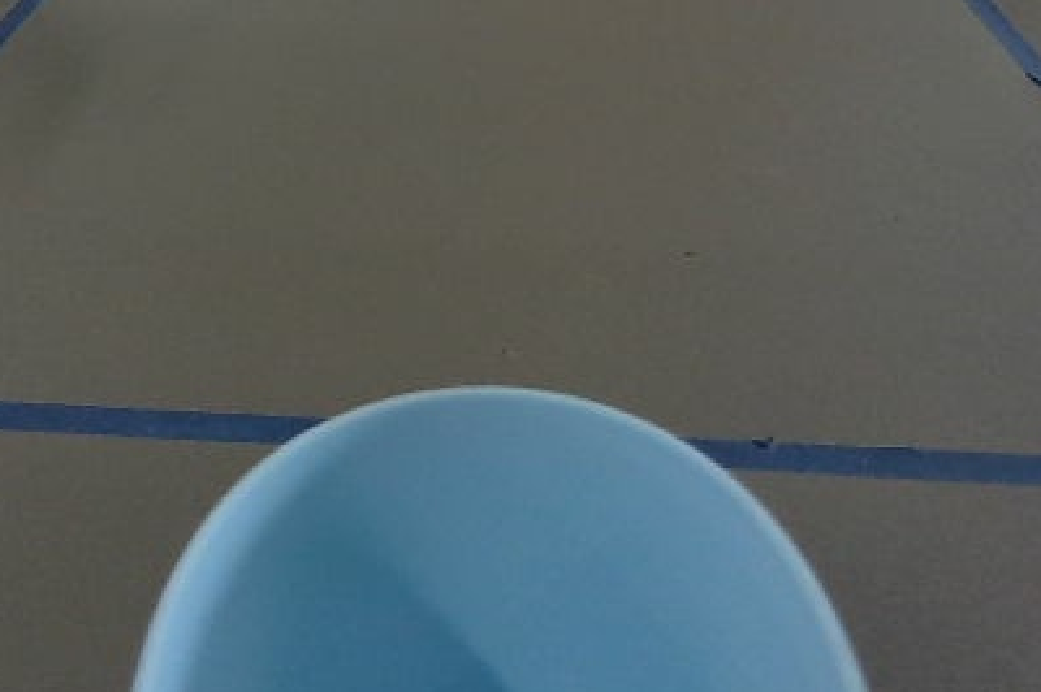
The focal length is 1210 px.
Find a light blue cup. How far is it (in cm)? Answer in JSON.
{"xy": [469, 584], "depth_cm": 17.5}
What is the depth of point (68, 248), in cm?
36.1
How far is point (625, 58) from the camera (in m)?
0.467
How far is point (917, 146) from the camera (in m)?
0.407
